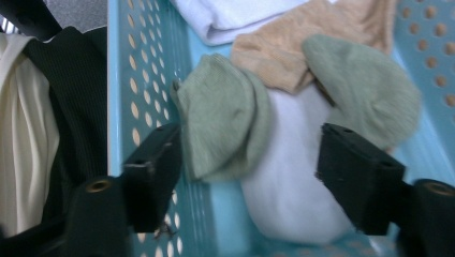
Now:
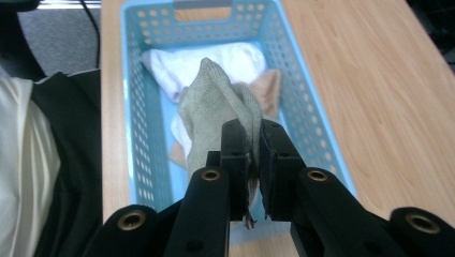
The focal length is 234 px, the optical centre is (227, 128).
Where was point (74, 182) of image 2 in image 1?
[78, 168]
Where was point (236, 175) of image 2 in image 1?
on the gripper
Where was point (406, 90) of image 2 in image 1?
out of view
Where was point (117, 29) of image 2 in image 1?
out of view
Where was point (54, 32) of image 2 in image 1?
[97, 10]
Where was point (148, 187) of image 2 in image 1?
hidden
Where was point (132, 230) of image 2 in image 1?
on the gripper
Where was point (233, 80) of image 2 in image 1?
[304, 2]
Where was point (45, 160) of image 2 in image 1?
[34, 137]
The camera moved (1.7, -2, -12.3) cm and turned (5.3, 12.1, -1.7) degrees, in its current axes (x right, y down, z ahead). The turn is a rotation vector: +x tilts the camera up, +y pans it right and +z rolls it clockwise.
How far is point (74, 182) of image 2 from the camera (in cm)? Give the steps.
Match in image 1: (78, 168)
Lens distortion: small
Without the rotation = (78, 168) rotated by (-5.3, -12.1, 1.7) degrees = (-10, 194)
Parallax in x = -10 - 74 = -84 px
Pixels from centre = -10 - 227 = -237 px
Depth = (focal length × move right - pixels from centre × move ahead) / parallax = (234 × 1.7 - (-237) × (-12.3)) / (-84) = (397.8 - 2915.1) / (-84) = -2517.3 / (-84) = 30.0 cm
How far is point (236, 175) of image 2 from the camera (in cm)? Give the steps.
Match in image 1: it moves with the camera, so can't triangulate
Depth ≈ 7.9 cm
